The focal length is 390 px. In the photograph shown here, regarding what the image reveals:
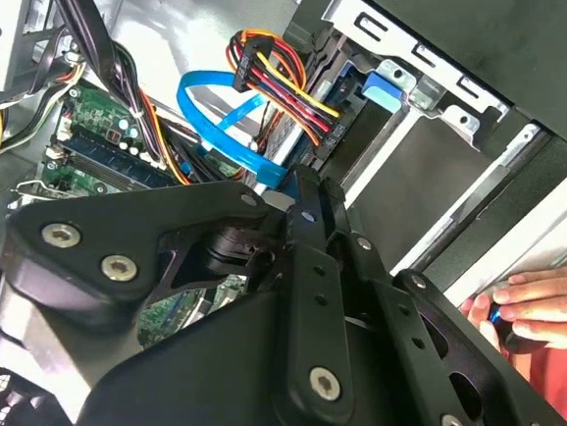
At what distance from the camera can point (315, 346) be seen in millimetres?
69

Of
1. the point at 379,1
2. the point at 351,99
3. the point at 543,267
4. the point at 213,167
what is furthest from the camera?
the point at 543,267

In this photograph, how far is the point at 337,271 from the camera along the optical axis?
0.094 meters

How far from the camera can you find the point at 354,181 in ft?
0.613

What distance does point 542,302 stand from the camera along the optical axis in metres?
0.365

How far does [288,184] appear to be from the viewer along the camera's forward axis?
0.480ft

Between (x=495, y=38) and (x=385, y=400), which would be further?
(x=495, y=38)

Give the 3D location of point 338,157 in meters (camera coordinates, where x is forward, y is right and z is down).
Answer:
(0.182, 0.026, -0.026)

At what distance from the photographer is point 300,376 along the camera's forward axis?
62 mm

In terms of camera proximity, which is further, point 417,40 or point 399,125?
point 399,125

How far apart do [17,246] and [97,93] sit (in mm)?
283

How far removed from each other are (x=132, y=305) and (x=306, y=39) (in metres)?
0.113

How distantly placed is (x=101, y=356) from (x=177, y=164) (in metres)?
0.231

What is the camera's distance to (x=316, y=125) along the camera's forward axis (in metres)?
0.170

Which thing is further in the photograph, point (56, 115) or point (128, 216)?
point (56, 115)

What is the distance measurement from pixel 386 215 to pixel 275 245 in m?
0.178

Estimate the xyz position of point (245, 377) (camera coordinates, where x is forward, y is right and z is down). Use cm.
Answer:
(6.6, -0.6, 2.8)

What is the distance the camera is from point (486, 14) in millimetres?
132

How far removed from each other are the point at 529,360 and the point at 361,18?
440mm

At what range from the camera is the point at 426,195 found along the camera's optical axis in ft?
0.765

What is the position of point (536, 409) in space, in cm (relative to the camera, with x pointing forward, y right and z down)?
(8.4, 5.6, 4.3)

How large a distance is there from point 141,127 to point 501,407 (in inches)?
9.72

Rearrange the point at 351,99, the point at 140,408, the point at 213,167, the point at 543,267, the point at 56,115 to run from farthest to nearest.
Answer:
1. the point at 543,267
2. the point at 56,115
3. the point at 213,167
4. the point at 351,99
5. the point at 140,408
